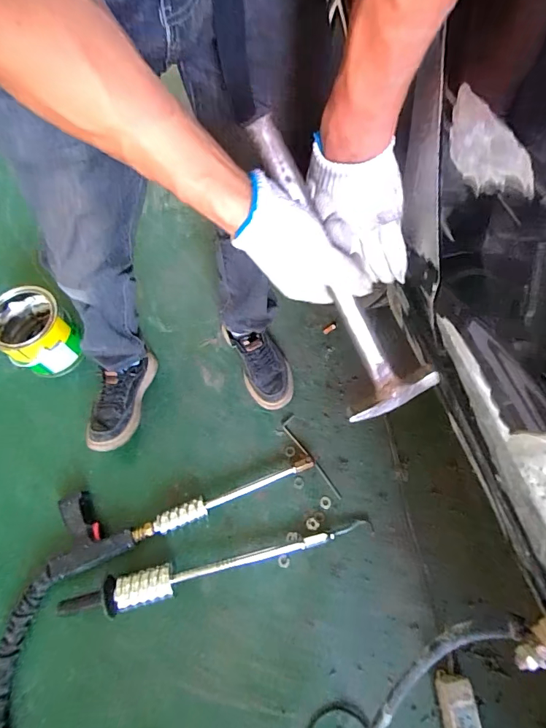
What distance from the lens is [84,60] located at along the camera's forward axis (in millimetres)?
275

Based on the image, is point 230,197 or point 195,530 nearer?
point 230,197

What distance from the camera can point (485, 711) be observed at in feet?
2.426

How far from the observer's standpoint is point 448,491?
35.97 inches

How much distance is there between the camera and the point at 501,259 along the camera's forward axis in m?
0.332

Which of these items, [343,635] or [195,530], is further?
[195,530]

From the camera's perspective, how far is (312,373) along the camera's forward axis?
3.371 ft

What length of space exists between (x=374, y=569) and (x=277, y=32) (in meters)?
0.874

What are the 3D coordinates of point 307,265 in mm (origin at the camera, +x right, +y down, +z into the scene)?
(31, -89, 380)

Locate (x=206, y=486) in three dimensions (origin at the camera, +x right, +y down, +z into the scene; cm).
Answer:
(-14.5, 26.9, 92.6)

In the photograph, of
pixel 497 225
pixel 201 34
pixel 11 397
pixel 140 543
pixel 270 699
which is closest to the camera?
pixel 497 225

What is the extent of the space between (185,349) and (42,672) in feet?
2.300

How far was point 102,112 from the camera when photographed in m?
0.290

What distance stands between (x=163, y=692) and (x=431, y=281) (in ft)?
2.736

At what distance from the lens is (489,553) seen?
897mm

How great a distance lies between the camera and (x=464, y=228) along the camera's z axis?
0.365m

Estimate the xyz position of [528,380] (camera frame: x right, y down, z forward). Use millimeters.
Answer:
(203, 13, 335)

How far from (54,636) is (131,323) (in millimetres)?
614

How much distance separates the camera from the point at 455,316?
1.324 feet

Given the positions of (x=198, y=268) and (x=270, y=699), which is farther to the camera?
(x=198, y=268)

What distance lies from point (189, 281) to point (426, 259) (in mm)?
817

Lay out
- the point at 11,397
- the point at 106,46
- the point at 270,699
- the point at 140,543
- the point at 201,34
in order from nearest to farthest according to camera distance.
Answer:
the point at 106,46 → the point at 201,34 → the point at 270,699 → the point at 140,543 → the point at 11,397

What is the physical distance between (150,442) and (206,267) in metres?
0.487
